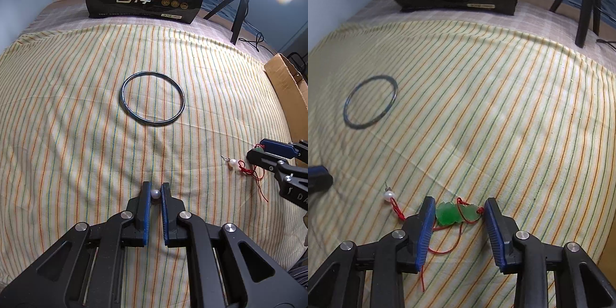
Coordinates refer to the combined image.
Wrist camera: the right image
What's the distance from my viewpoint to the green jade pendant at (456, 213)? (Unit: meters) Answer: 0.117 m
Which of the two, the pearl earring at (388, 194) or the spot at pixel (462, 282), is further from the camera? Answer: the pearl earring at (388, 194)
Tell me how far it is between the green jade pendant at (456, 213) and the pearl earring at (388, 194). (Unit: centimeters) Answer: 5.5 cm
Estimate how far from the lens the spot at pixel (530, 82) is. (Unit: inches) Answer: 6.2 in
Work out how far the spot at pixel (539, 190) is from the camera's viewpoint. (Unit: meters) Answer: 0.120 m
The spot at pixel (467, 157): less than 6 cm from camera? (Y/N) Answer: N
